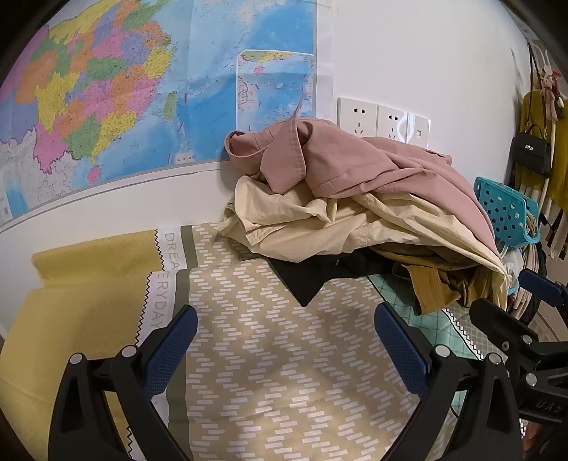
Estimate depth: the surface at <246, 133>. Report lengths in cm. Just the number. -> 33.1
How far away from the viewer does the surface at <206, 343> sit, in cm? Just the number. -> 23.8
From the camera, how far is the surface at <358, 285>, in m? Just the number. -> 0.326
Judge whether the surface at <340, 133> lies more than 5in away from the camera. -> Yep.
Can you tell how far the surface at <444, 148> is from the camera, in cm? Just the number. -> 43.3
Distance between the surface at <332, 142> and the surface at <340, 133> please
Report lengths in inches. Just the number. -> 0.7
